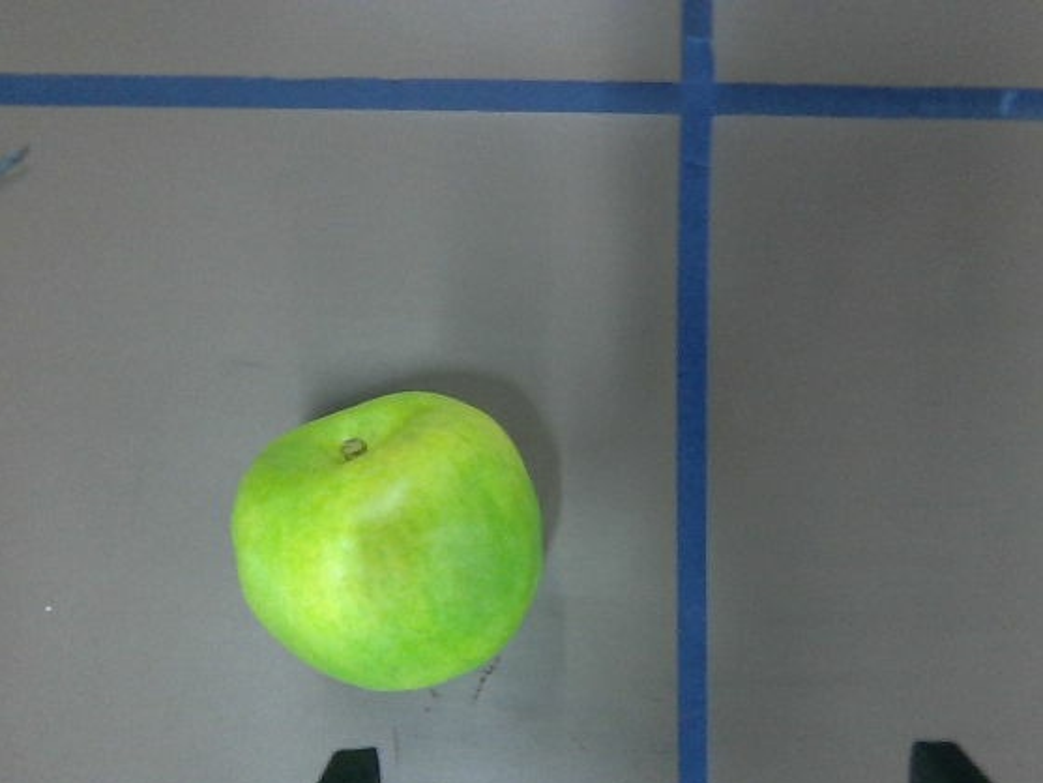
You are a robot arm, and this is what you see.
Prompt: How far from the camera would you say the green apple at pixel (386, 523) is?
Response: Approx. 0.218 m

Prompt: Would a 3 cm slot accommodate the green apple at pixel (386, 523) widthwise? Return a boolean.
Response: False

